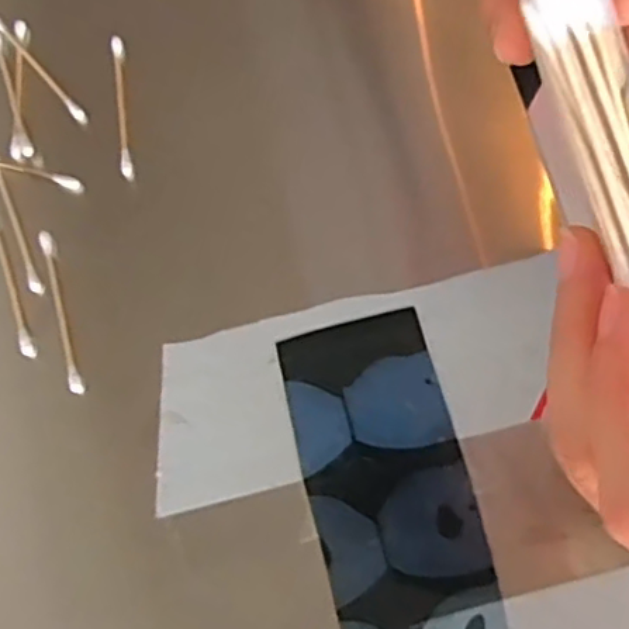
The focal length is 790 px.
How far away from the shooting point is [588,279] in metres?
0.171

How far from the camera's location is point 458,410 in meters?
0.317

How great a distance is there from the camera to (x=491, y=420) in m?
0.315

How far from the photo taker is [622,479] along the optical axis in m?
0.153

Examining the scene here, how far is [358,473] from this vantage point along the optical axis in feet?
1.030

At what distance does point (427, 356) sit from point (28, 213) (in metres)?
0.184

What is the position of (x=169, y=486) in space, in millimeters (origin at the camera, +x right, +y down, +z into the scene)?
(-56, 66, 317)

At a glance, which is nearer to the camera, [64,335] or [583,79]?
[583,79]

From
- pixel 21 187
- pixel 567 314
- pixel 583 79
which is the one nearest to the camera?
pixel 583 79

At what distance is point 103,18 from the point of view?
0.526 metres

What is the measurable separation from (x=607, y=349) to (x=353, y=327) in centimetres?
17.3

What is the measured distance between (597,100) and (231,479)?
0.215 metres

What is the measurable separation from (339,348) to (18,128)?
0.177 metres

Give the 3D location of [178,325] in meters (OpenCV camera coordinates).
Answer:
(-0.061, 0.004, 0.358)

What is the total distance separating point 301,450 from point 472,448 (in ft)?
0.220

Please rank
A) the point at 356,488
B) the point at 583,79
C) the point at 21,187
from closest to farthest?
the point at 583,79 < the point at 356,488 < the point at 21,187

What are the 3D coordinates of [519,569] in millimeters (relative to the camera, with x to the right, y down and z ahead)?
(77, 95, 303)

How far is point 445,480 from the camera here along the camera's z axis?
0.311m

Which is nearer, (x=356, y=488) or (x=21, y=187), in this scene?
(x=356, y=488)

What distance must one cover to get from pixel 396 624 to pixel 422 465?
0.058 meters

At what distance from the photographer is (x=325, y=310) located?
0.328 metres

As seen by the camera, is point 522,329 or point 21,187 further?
point 21,187

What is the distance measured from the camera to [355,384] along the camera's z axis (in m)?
0.322
